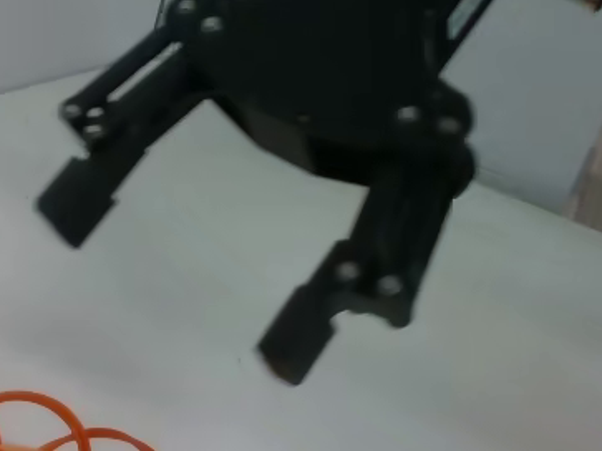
the spot at pixel <252, 378> observed depth (meters) = 0.462
the spot at pixel <531, 223> rearward offset from the spot at pixel <108, 221> (meters) = 0.231
distance from the spot at pixel <531, 223> to the spot at pixel <15, 410> (meters) = 0.505
depth to the spot at pixel <591, 108> (meters) = 0.824
depth reading for the spot at pixel <40, 436> (meters) = 0.378
which nearer the spot at pixel <15, 410> or the spot at pixel <561, 363> = spot at pixel <15, 410>
